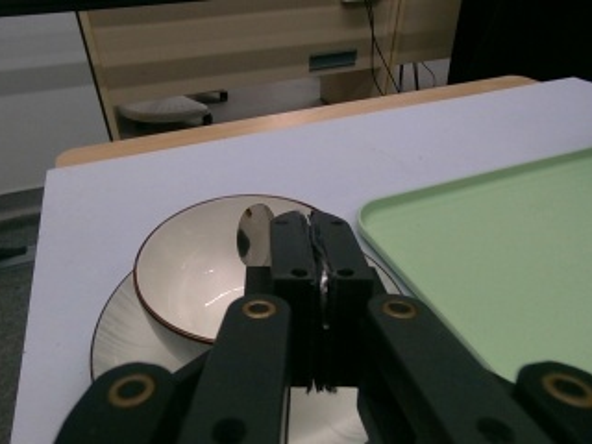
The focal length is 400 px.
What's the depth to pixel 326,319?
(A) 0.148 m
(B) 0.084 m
B
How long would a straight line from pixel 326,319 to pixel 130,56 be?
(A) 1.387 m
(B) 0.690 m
A
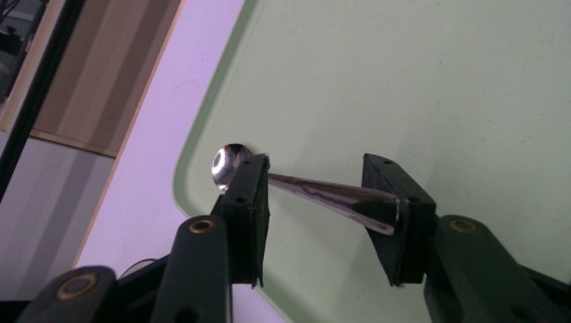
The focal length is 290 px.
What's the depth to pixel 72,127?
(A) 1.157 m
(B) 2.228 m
A
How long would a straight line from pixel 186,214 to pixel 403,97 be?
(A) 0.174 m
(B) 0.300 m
A
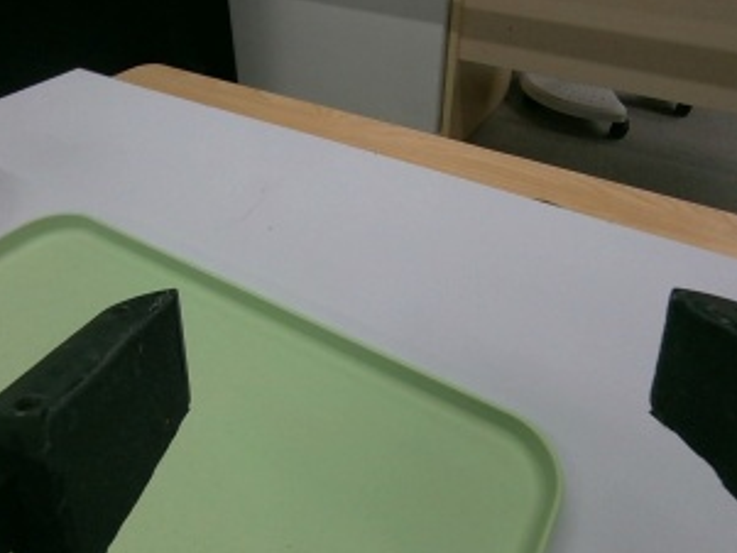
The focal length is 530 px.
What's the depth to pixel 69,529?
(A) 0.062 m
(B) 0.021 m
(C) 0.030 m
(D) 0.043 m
A
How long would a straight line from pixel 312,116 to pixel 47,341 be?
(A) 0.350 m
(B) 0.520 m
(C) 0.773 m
A
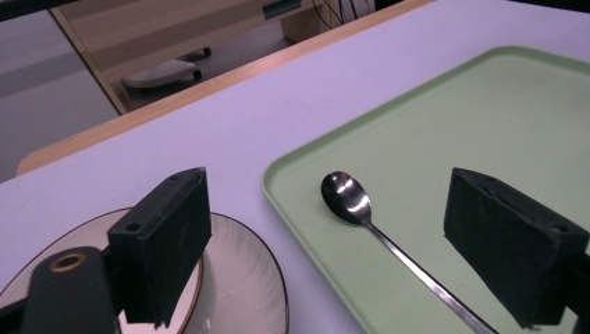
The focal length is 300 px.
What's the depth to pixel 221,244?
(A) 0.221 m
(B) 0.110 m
A
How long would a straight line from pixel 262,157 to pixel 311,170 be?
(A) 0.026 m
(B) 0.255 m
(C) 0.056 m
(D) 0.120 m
C
